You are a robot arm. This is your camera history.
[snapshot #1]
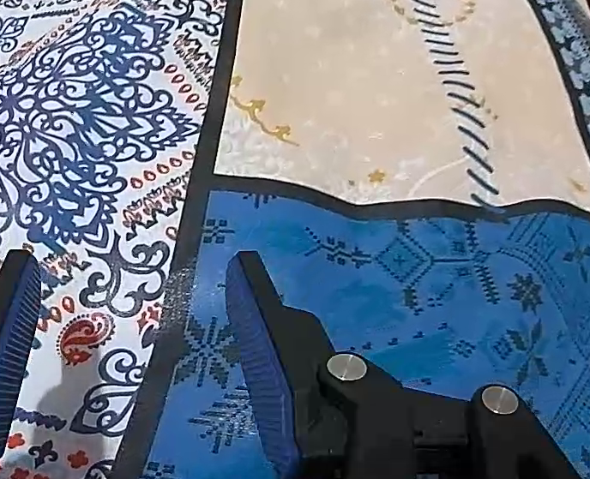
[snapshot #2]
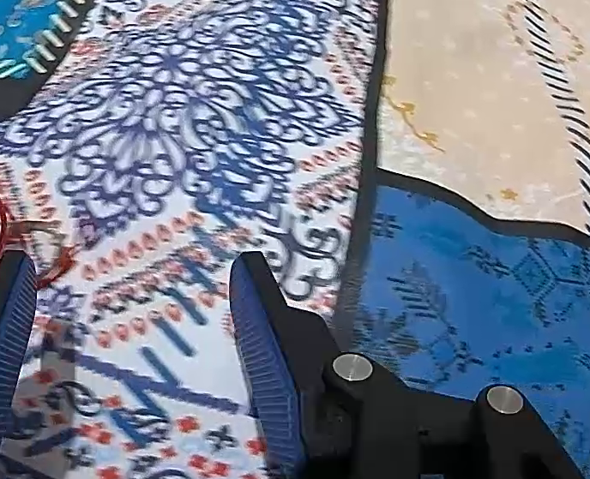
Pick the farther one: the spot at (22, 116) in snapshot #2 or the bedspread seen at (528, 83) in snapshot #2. bedspread seen at (528, 83) in snapshot #2
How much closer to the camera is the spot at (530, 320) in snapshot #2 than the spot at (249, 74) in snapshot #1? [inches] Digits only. 1.8
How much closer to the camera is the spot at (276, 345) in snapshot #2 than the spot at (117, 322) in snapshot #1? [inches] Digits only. 1.9
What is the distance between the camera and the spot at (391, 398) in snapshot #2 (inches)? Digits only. 3.3
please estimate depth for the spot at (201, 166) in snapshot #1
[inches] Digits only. 6.8
